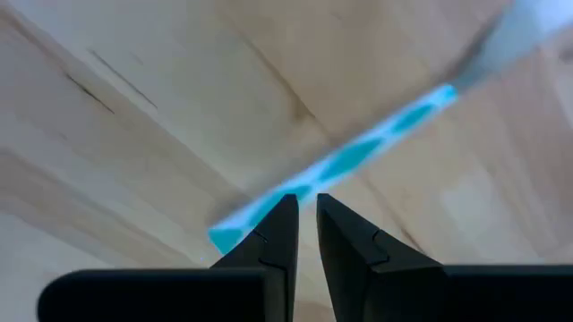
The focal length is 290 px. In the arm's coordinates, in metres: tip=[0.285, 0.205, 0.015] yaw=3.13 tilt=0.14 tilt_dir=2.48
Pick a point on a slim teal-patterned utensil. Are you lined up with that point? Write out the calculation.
Slim teal-patterned utensil: pixel (534, 18)
Going straight down, the gripper lands at: (304, 181)
Offset right in the picture ≈ 0.090 m
Offset up in the picture ≈ 0.065 m
Picture right, in the arm's axes = (cos(yaw), sin(yaw)) = (cos(3.13), sin(3.13)) = (-1.000, 0.012)
Picture up, in the arm's axes = (-sin(yaw), cos(yaw)) = (-0.012, -1.000)
Move = offset right × picture right + offset up × picture up = 0.090 × (-1.000, 0.012) + 0.065 × (-0.012, -1.000) = (-0.091, -0.064) m
Goal = tip + move = (0.285, 0.205) + (-0.091, -0.064) = (0.194, 0.141) m
Length of the move = √((-0.091)² + (-0.064)²) = 0.111 m
Lined up (within 0.02 m)? 0.111 ≥ 0.02, so no
